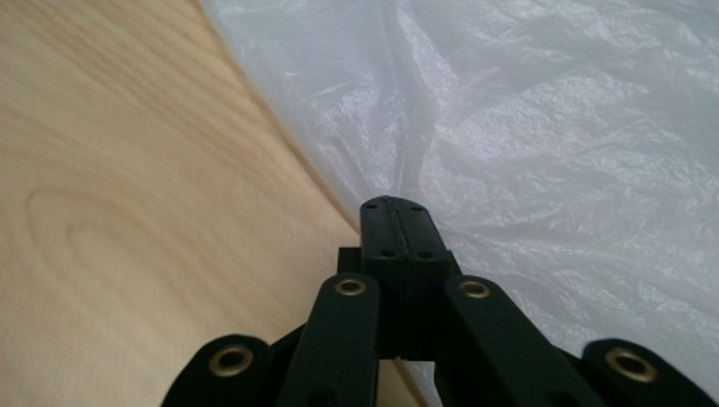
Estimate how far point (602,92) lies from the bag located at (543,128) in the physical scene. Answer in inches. 1.3in
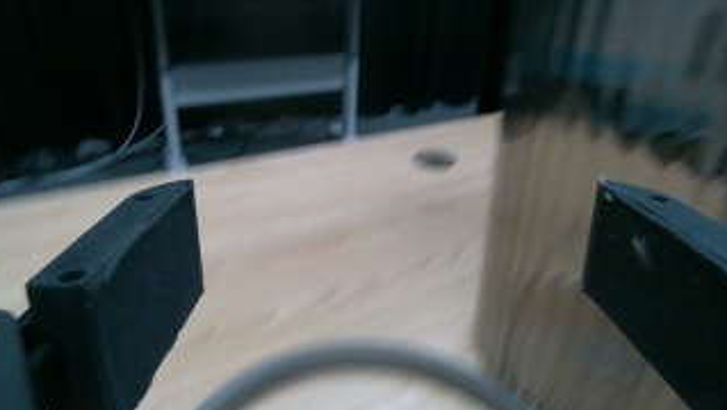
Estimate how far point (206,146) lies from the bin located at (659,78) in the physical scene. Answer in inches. 77.3in
